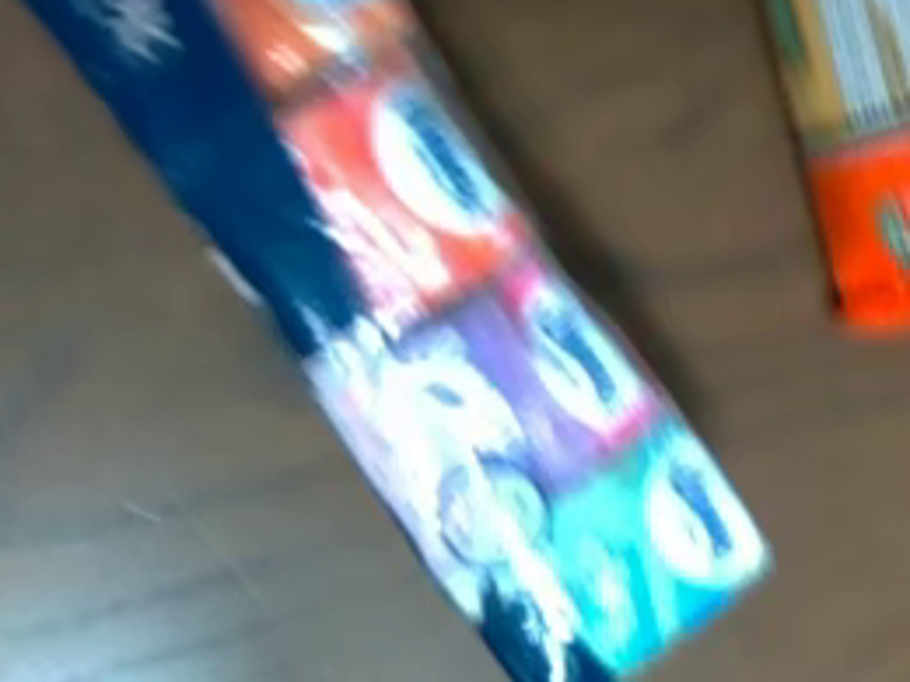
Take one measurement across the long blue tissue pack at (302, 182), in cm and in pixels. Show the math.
True size ≈ 6.1 cm
Endpoints: (214, 245), (442, 83)
Size in the image = √((442 − 214)² + (245 − 83)²) = 280 px
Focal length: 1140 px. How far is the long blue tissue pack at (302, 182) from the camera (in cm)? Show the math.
Distance from the camera = focal length × true size ÷ size in the image = 1140 × 6.1 ÷ 280 = 24.8 cm
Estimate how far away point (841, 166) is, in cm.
31.3
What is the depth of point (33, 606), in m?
0.30
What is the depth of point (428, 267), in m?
0.25
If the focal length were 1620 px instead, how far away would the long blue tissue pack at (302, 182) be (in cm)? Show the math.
Distance from the camera = focal length × true size ÷ size in the image = 1620 × 6.1 ÷ 280 = 35.3 cm
